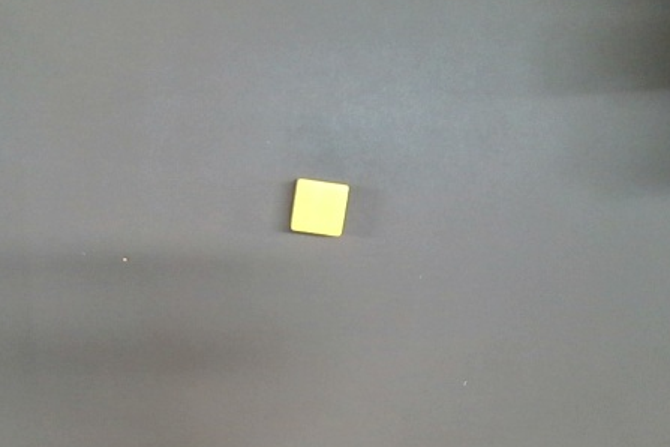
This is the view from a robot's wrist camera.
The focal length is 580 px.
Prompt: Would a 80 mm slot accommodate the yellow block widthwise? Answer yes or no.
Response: yes

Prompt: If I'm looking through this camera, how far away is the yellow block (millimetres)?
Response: 561

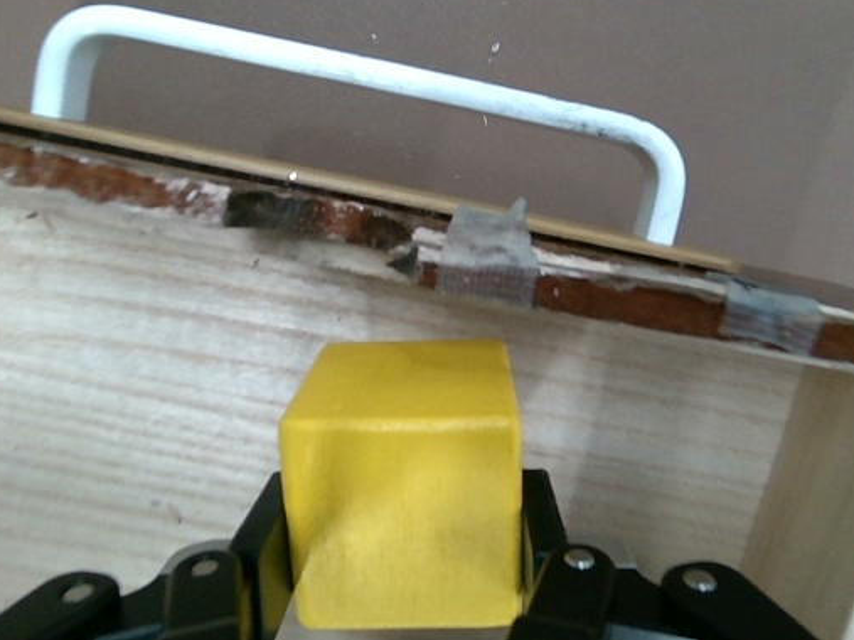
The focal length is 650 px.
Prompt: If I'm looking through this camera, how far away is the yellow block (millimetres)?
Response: 134

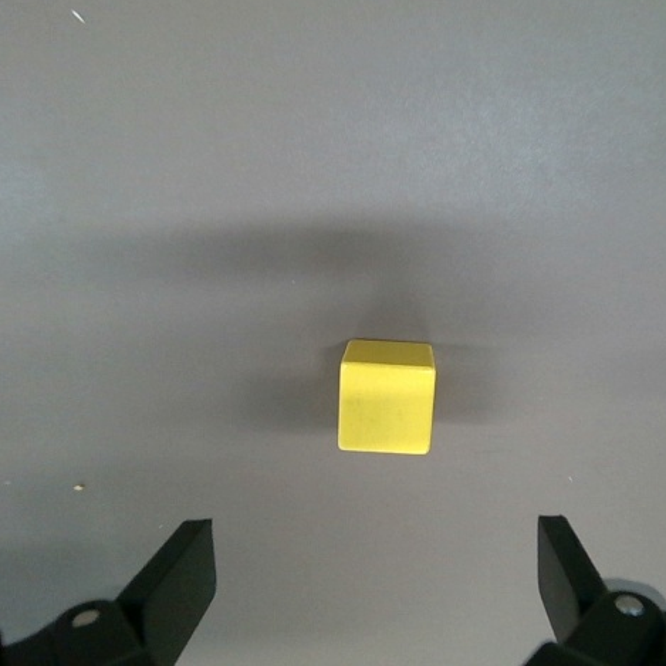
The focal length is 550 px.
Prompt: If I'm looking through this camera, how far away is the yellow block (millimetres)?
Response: 293

